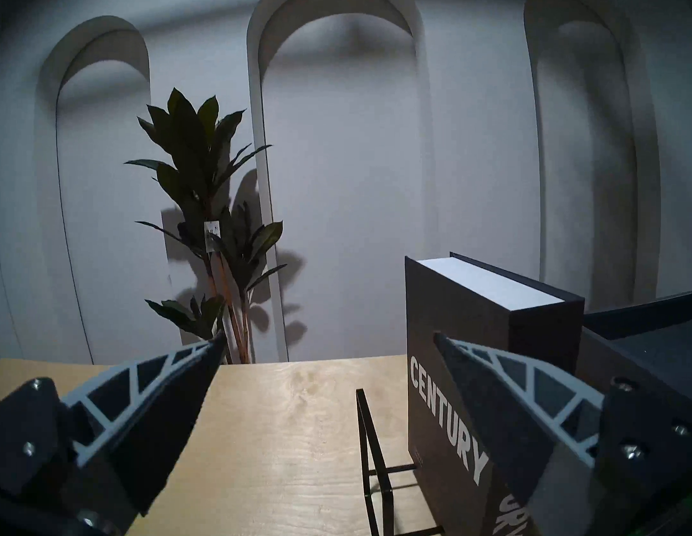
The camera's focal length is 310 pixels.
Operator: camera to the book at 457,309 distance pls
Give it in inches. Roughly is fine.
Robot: Estimated at 8 inches.
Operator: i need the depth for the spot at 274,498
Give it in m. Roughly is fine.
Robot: 0.32 metres from the camera.
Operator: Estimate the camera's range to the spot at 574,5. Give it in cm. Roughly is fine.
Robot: Maybe 135 centimetres.
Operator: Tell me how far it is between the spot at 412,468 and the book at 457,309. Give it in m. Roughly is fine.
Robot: The distance is about 0.22 metres.
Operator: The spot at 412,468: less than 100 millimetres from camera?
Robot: no
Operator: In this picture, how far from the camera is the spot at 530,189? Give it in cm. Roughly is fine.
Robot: 137 centimetres or so.
